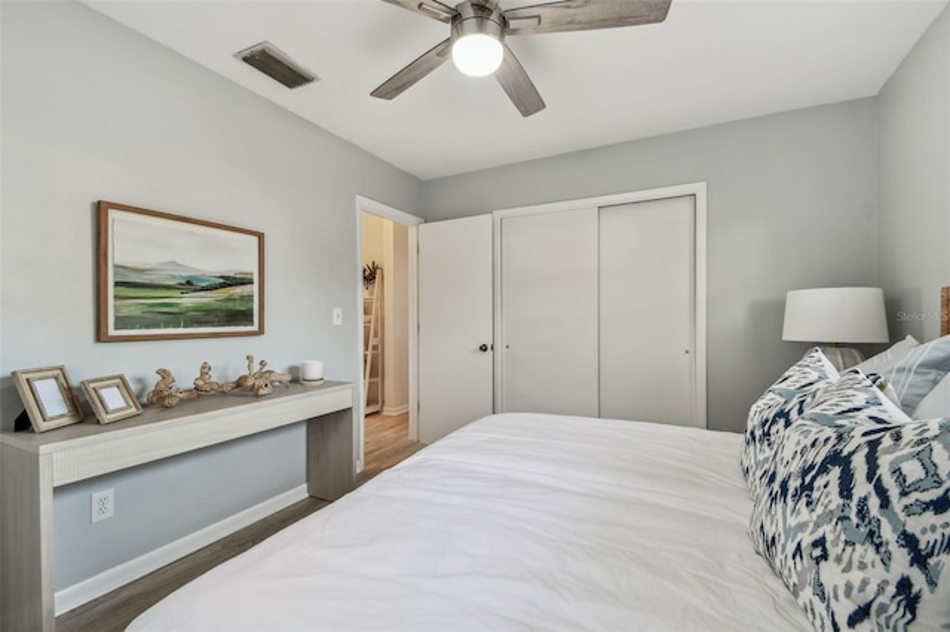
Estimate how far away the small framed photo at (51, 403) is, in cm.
146.5
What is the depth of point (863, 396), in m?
0.866
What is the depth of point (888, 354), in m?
1.401
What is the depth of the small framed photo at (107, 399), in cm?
160.4
